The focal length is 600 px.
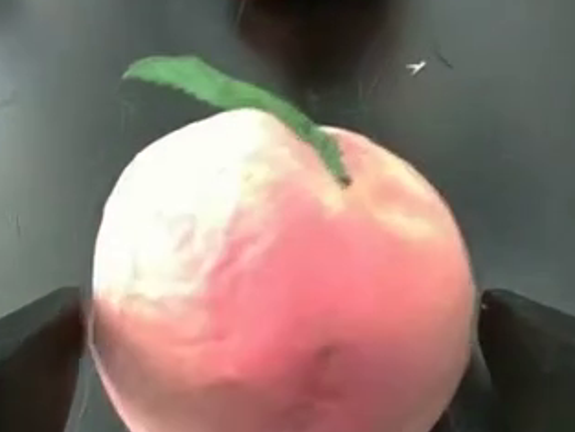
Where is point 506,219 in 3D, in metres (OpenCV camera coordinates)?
(0.054, 0.001, 0.153)

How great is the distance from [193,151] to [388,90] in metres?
0.094

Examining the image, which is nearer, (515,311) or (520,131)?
(515,311)

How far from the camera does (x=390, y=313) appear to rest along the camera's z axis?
91mm

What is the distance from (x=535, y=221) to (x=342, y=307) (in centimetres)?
8.2

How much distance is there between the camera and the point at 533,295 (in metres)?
0.144

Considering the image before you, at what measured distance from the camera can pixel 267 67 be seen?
0.195m

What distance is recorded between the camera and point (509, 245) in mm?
150

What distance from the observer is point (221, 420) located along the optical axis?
0.300 ft

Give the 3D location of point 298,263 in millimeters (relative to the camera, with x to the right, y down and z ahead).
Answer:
(1, 7, 88)

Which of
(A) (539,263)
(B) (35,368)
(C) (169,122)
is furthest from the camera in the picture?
(C) (169,122)

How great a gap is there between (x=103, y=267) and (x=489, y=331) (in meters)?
0.068

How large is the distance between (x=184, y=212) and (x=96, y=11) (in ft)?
0.556

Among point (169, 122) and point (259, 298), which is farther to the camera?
point (169, 122)

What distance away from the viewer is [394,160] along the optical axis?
10.7cm

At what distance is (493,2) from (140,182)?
13.1cm

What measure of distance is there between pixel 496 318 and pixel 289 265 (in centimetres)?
4.0

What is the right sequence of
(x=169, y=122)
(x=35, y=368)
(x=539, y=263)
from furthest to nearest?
(x=169, y=122) > (x=539, y=263) > (x=35, y=368)

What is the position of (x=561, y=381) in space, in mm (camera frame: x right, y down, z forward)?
(39, 24, 88)

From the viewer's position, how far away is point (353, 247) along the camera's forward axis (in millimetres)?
91

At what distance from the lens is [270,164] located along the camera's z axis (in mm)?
93

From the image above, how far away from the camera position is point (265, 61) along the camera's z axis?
19.6 centimetres

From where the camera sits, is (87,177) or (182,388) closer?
(182,388)
